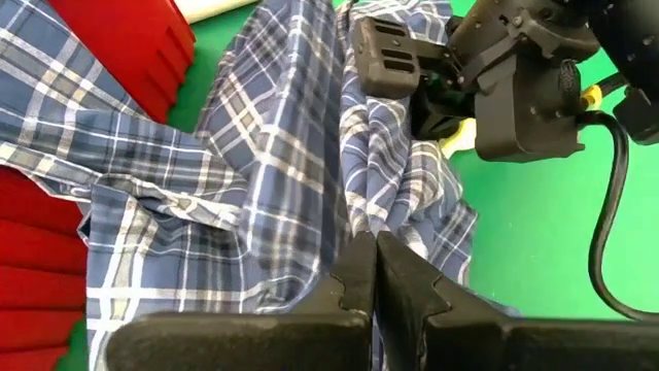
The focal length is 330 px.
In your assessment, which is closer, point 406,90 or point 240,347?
point 240,347

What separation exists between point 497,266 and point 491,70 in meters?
0.183

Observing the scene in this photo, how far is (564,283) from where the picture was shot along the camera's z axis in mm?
285

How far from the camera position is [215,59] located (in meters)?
0.430

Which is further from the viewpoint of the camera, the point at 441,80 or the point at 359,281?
the point at 441,80

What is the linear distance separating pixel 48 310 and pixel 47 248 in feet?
0.201

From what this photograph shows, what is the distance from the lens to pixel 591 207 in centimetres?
30.6

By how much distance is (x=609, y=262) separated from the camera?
11.31 inches

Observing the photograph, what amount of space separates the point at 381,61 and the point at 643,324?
0.592 feet

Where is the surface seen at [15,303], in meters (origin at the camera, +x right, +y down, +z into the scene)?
(-0.256, 0.093, 0.267)

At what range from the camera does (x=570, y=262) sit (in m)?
0.291

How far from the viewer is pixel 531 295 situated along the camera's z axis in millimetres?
285

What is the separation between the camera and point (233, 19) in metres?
0.454

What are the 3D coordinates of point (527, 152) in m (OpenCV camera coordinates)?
(0.102, -0.019, 0.173)

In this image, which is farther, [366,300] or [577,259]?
[577,259]

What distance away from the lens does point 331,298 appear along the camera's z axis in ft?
0.207

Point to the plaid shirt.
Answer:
(359,223)

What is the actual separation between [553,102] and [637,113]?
4.2cm
